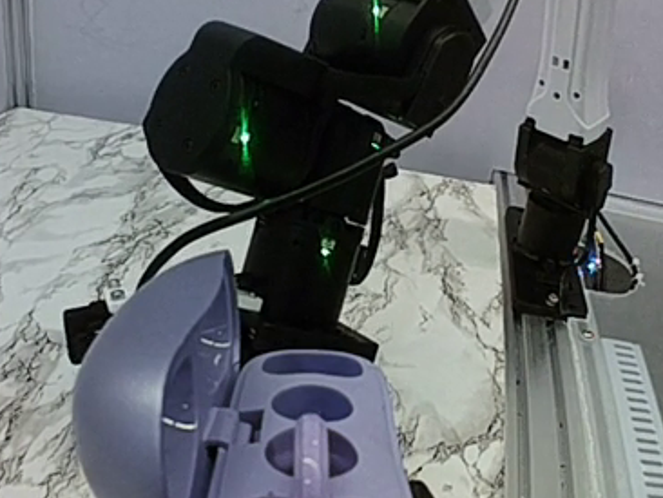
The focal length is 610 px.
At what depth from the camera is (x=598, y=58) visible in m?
0.443

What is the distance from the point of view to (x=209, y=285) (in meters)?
0.094

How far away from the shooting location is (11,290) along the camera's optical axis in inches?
17.99

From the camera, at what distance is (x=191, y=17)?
76.5cm

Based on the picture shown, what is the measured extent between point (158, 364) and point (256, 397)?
0.031m

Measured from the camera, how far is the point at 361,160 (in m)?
0.296

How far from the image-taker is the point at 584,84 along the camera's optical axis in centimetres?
45.0

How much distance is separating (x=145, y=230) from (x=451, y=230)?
1.001 feet

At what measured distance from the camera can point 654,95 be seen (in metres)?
0.678

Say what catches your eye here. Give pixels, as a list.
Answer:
- open charging case [292, 468]

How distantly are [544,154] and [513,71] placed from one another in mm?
247

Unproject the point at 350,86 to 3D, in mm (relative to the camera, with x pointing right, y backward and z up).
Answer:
(9, -275, 75)

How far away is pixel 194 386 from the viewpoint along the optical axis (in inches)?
3.34

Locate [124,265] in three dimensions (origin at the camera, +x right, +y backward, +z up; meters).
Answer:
(-0.179, -0.509, -0.016)

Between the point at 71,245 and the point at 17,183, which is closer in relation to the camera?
the point at 71,245

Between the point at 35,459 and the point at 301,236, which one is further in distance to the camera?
the point at 35,459

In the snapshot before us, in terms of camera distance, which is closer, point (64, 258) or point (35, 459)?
point (35, 459)

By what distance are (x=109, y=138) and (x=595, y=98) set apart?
0.578 m
